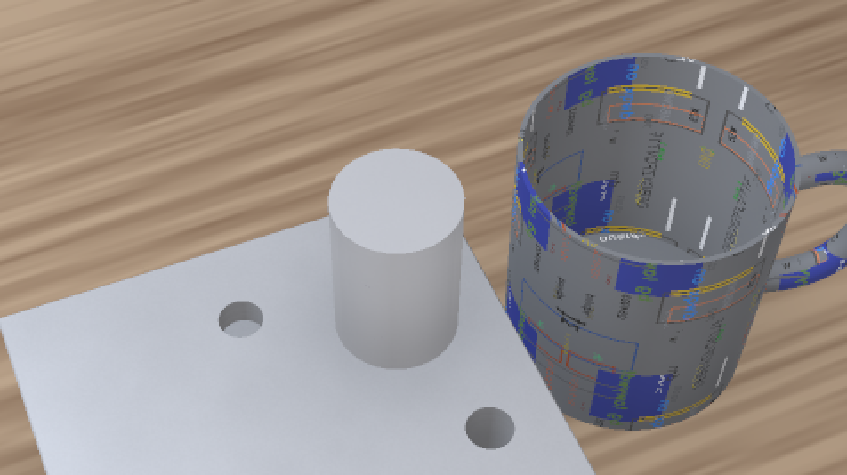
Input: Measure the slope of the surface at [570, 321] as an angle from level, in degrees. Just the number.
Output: 89
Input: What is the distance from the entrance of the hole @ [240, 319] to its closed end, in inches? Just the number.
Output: 0.4
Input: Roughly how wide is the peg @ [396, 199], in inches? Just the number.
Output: 1.3
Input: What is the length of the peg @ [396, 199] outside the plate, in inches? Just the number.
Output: 2.0
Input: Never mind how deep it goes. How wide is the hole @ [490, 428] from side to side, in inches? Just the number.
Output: 0.5
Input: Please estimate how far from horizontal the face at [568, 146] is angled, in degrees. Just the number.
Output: 89
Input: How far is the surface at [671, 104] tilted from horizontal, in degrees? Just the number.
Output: 90
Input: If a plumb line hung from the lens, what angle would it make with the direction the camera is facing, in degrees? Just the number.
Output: 39
